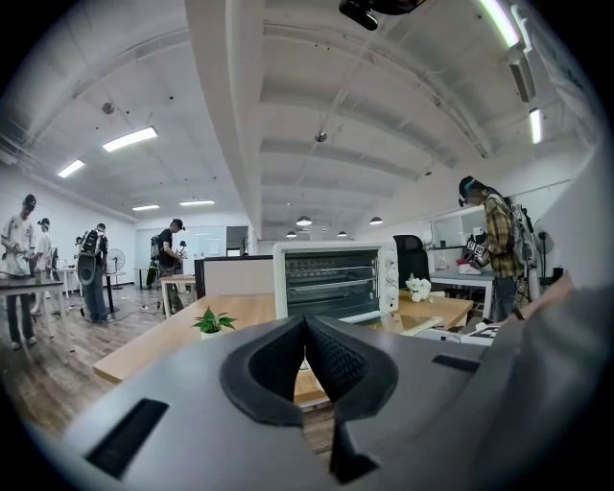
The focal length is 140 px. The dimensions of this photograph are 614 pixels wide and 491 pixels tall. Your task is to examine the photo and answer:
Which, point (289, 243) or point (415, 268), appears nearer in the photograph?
point (289, 243)

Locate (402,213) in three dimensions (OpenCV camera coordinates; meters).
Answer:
(3.737, -1.256, 4.742)

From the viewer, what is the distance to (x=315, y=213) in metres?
5.973

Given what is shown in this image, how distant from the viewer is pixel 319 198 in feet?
17.215

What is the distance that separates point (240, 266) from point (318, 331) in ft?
2.983

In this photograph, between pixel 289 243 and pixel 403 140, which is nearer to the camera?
pixel 289 243

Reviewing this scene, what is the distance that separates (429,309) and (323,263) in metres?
0.466

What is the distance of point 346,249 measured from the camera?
42.3cm

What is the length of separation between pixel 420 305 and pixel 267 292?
84.9cm

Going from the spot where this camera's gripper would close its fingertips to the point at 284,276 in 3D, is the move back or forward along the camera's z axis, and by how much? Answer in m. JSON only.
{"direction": "forward", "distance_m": 0.269}

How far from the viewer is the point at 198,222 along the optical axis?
14.812 feet

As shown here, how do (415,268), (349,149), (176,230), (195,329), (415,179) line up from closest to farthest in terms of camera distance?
(195,329) < (415,268) < (176,230) < (349,149) < (415,179)

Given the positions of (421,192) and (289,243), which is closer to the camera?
(289,243)

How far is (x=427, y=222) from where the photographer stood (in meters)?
4.106

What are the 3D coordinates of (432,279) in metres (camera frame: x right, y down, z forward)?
(1.225, 0.311, 1.087)

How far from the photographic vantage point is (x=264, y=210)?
18.070ft

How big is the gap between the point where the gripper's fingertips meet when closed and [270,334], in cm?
4.2

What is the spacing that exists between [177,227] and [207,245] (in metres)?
2.770

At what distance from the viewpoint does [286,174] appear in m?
3.972

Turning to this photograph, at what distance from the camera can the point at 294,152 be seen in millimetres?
3075

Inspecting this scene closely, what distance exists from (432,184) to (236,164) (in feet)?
18.603

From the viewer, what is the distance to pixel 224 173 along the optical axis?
144.83 inches

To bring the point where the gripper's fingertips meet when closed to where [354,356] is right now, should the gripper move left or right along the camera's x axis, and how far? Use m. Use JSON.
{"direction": "right", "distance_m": 0.017}

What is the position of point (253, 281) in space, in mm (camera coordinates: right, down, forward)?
(-320, 227, 906)

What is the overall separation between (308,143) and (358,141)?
3.816ft

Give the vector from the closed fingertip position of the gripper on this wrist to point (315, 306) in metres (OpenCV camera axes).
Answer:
(0.030, 0.128, 0.310)

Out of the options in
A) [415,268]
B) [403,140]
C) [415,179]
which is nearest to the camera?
[415,268]
